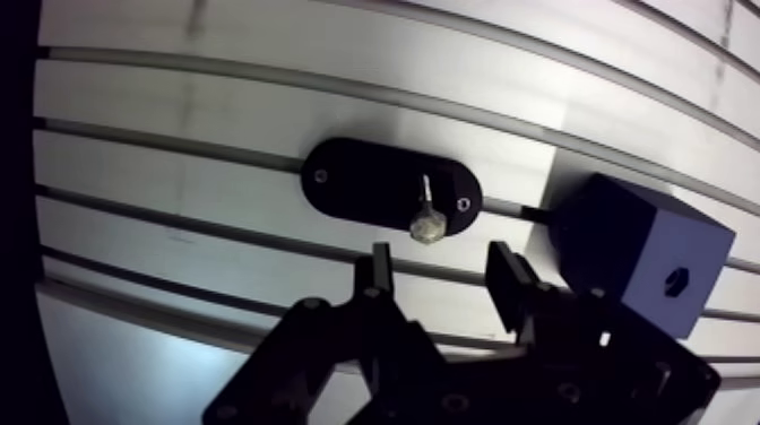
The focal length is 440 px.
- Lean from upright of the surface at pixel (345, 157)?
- 84°
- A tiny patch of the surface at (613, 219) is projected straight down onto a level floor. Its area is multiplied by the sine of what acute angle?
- 3°
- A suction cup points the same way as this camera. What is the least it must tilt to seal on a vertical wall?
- 70°
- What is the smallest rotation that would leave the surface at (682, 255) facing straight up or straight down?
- 2°
